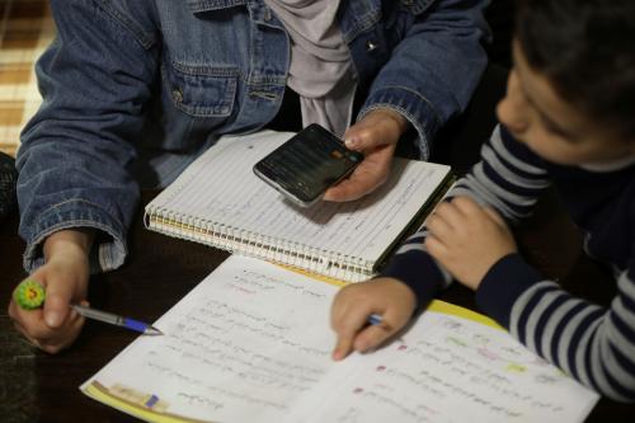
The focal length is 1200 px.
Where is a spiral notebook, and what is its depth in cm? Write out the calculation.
Location: (290, 225)
Opposite edges: (150, 202), (419, 220)
Size in the image = sqrt((419 - 150)^2 + (220 - 202)^2) = 270 px
Real size: about 28.6 cm
Depth = focal length * real size / size in the image = 1200 * 28.6 / 270 = 127.1 cm
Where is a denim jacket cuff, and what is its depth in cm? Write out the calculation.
Location: (78, 219)
Opposite edges: (29, 231), (125, 239)
Size in the image = sqrt((125 - 29)^2 + (239 - 231)^2) = 96 px
Real size: about 10.0 cm
Depth = focal length * real size / size in the image = 1200 * 10.0 / 96 = 125.0 cm
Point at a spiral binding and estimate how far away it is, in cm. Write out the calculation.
Location: (258, 245)
Opposite edges: (144, 215), (372, 273)
Size in the image = sqrt((372 - 144)^2 + (273 - 215)^2) = 235 px
Real size: about 24.3 cm
Depth = focal length * real size / size in the image = 1200 * 24.3 / 235 = 124.1 cm
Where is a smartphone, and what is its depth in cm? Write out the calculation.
Location: (307, 165)
Opposite edges: (259, 177), (360, 153)
Size in the image = sqrt((360 - 259)^2 + (177 - 153)^2) = 104 px
Real size: about 10.9 cm
Depth = focal length * real size / size in the image = 1200 * 10.9 / 104 = 125.8 cm
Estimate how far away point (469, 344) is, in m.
1.126
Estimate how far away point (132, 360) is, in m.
1.134
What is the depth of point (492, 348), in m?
1.121
